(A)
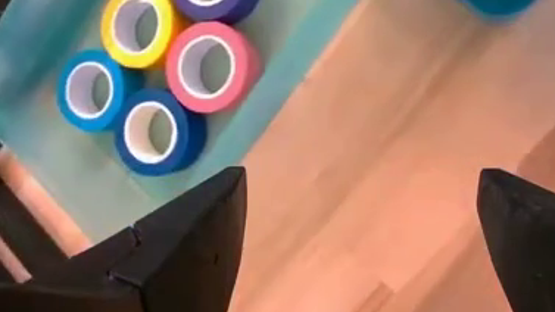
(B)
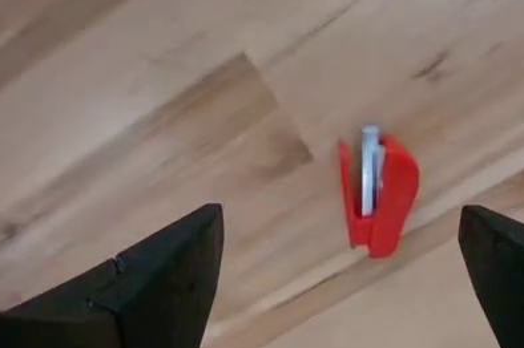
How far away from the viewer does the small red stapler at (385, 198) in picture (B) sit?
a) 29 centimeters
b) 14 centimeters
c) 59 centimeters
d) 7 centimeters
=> b
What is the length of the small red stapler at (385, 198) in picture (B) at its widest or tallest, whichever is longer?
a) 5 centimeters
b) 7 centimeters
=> a
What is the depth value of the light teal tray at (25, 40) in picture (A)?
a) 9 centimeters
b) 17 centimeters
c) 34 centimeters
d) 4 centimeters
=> c
